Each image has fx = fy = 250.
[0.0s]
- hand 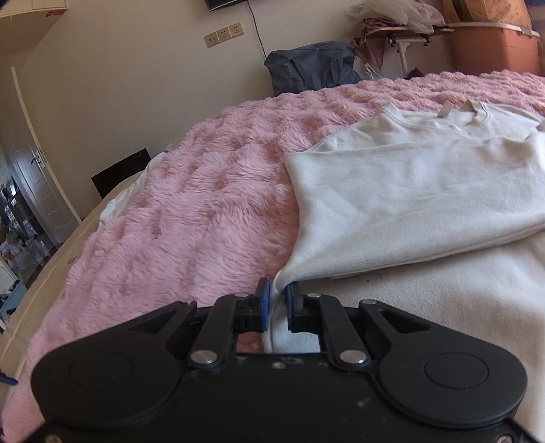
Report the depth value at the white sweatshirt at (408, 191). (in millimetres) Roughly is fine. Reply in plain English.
The white sweatshirt at (408, 191) has a depth from the camera of 194 mm.
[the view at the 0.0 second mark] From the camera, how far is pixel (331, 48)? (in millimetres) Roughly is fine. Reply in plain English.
In camera coordinates, pixel (331, 48) has a depth of 1128 mm.
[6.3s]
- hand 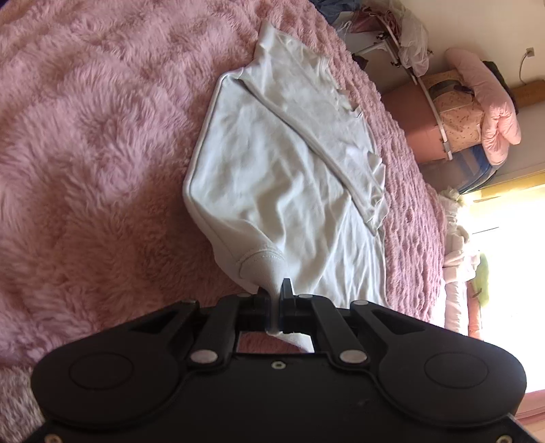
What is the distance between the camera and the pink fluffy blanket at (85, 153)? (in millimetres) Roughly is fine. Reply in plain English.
The pink fluffy blanket at (85, 153) sits 143 mm from the camera.
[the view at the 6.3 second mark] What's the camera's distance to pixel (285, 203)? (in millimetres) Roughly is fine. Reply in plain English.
By my estimate, pixel (285, 203) is 314 mm from the camera.
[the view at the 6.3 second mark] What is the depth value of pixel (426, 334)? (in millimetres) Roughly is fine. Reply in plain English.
The picture puts pixel (426, 334) at a depth of 63 mm.
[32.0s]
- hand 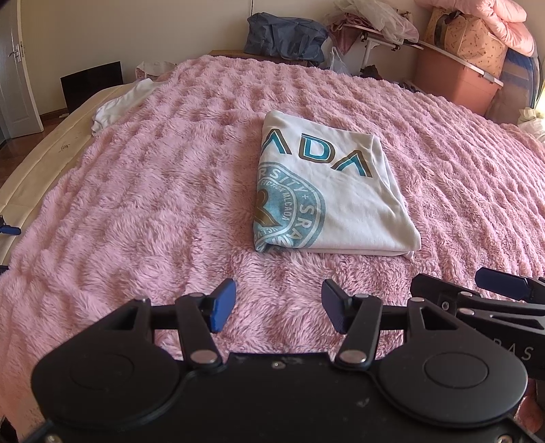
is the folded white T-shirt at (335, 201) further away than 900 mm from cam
No.
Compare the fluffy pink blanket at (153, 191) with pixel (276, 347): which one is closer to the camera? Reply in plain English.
Weighing the fluffy pink blanket at (153, 191) against pixel (276, 347) for camera distance, the nearer is pixel (276, 347).
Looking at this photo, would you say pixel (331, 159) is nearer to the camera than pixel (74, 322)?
No.
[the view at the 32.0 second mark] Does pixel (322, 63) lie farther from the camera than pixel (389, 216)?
Yes.
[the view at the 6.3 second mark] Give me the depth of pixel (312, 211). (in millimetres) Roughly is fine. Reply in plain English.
The picture puts pixel (312, 211) at a depth of 359 mm.
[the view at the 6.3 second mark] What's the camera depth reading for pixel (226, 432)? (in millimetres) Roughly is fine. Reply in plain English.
Pixel (226, 432) is at a depth of 37 mm.
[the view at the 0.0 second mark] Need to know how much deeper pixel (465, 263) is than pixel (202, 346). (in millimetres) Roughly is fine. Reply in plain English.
Depth-wise, pixel (465, 263) exceeds pixel (202, 346) by 66 mm.
